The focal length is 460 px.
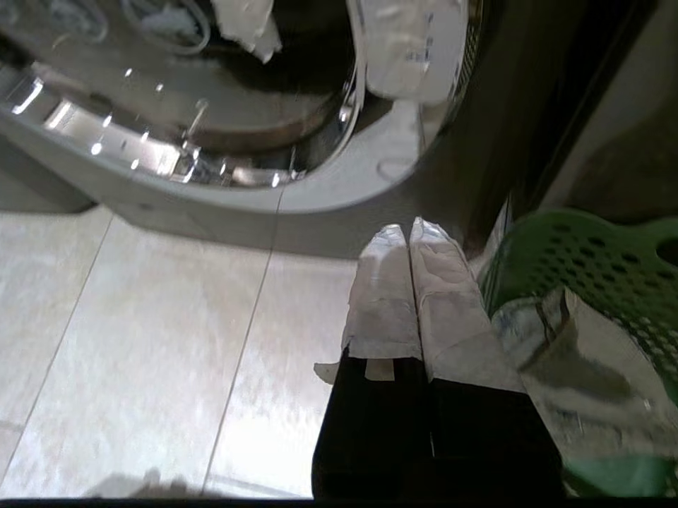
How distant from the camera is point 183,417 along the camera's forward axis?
784 millimetres

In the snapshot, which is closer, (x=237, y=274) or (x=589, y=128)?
(x=589, y=128)

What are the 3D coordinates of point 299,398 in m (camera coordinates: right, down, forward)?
(-0.066, 0.242, 0.767)

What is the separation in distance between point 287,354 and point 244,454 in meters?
0.171

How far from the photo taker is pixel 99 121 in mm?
545

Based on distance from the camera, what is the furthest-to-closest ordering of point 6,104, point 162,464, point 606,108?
point 162,464
point 6,104
point 606,108

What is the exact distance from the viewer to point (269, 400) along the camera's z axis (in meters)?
0.772

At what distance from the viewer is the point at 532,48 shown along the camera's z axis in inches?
13.54

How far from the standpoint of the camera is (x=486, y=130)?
0.438m

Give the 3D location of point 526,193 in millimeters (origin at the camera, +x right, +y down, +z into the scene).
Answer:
(228, -74, 539)

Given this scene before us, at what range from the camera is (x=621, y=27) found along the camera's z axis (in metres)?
0.305

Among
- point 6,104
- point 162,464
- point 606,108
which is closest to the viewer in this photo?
point 606,108

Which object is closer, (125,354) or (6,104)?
(6,104)

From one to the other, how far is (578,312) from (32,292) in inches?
38.05

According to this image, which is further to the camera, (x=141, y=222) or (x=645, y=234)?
(x=141, y=222)

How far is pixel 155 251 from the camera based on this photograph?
2.963 ft

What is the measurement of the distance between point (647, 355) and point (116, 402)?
87.2cm

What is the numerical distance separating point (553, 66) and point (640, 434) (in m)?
0.500

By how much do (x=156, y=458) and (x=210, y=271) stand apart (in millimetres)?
329

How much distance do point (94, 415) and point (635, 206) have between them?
874 mm

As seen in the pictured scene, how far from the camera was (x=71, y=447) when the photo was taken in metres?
0.795

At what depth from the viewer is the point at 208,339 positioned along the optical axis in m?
0.827

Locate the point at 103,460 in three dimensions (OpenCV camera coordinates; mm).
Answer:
(-391, 344, 779)
